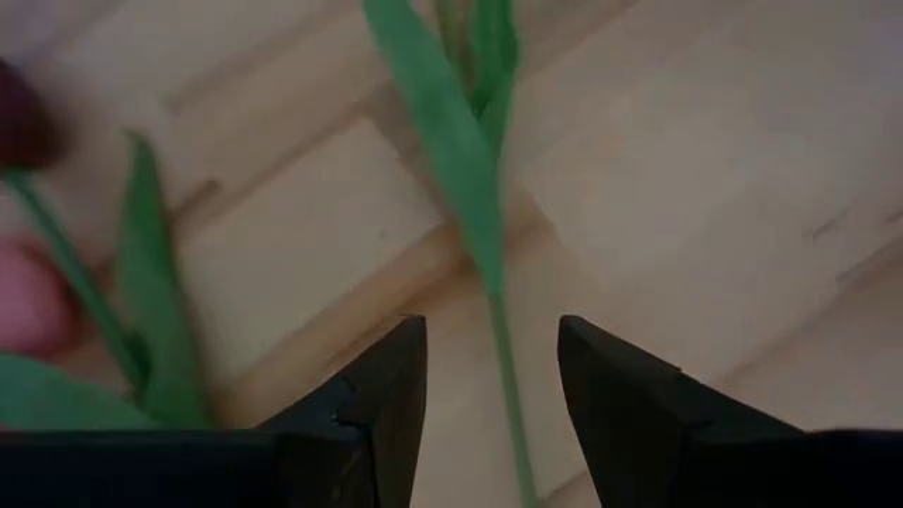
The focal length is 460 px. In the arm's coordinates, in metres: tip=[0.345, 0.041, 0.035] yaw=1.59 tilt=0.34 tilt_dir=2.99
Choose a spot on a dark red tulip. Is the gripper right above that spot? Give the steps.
Dark red tulip: at (30, 133)
Going straight down, the gripper lands at: (480, 317)
Gap right in the picture ≈ -0.140 m
Gap up in the picture ≈ 0.059 m
Picture right, in the arm's axes = (cos(yaw), sin(yaw)) = (cos(1.59), sin(1.59)) = (-0.019, 1.000)
Picture up, in the arm's axes = (-sin(yaw), cos(yaw)) = (-1.000, -0.019)
Move = gap right · picture right + gap up · picture up = -0.140 · (-0.019, 1.000) + 0.059 · (-1.000, -0.019) = (-0.056, -0.141) m
Goal = tip + move = (0.345, 0.041) + (-0.056, -0.141) = (0.289, -0.100) m
Length of the move = √((-0.056)² + (-0.141)²) = 0.152 m
Lined up (within 0.02 m)? 0.152 ≥ 0.02, so no
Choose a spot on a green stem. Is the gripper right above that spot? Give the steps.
Green stem: at (82, 289)
Going straight down, the gripper lands at: (480, 317)
Gap right in the picture ≈ -0.125 m
Gap up in the picture ≈ 0.009 m
Picture right, in the arm's axes = (cos(yaw), sin(yaw)) = (cos(1.59), sin(1.59)) = (-0.019, 1.000)
Picture up, in the arm's axes = (-sin(yaw), cos(yaw)) = (-1.000, -0.019)
Move = gap right · picture right + gap up · picture up = -0.125 · (-0.019, 1.000) + 0.009 · (-1.000, -0.019) = (-0.007, -0.125) m
Goal = tip + move = (0.345, 0.041) + (-0.007, -0.125) = (0.338, -0.084) m
Length of the move = √((-0.007)² + (-0.125)²) = 0.125 m
Lined up (within 0.02 m)? 0.125 ≥ 0.02, so no
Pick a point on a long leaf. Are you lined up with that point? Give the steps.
Long leaf: at (174, 401)
Going straight down, the gripper lands at: (480, 317)
Gap right in the picture ≈ -0.094 m
Gap up in the picture ≈ -0.024 m
Picture right, in the arm's axes = (cos(yaw), sin(yaw)) = (cos(1.59), sin(1.59)) = (-0.019, 1.000)
Picture up, in the arm's axes = (-sin(yaw), cos(yaw)) = (-1.000, -0.019)
Move = gap right · picture right + gap up · picture up = -0.094 · (-0.019, 1.000) + (-0.024) · (-1.000, -0.019) = (0.026, -0.094) m
Goal = tip + move = (0.345, 0.041) + (0.026, -0.094) = (0.371, -0.053) m
Length of the move = √(0.026² + (-0.094)²) = 0.098 m
Lined up (within 0.02 m)? 0.098 ≥ 0.02, so no
